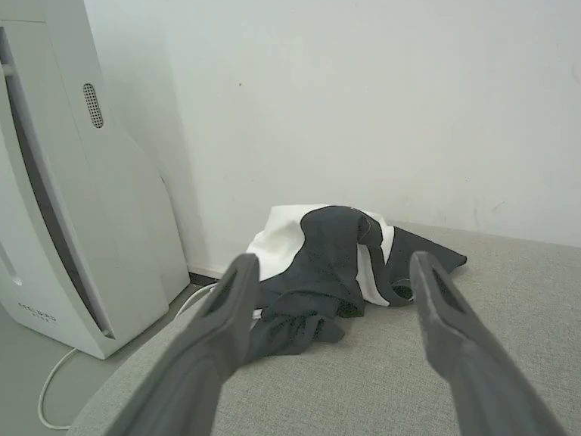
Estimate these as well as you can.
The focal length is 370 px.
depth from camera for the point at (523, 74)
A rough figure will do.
21 inches
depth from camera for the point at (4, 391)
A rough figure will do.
34 inches
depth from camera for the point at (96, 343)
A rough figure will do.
34 inches
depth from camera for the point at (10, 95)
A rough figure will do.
26 inches
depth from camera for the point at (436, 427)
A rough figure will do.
10 inches
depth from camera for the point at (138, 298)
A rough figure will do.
38 inches
